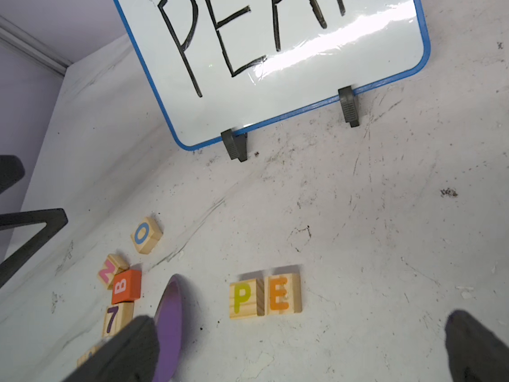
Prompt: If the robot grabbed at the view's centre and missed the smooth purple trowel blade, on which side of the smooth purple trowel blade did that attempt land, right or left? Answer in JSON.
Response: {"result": "right"}

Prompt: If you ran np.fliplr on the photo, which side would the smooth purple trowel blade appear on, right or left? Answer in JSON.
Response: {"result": "right"}

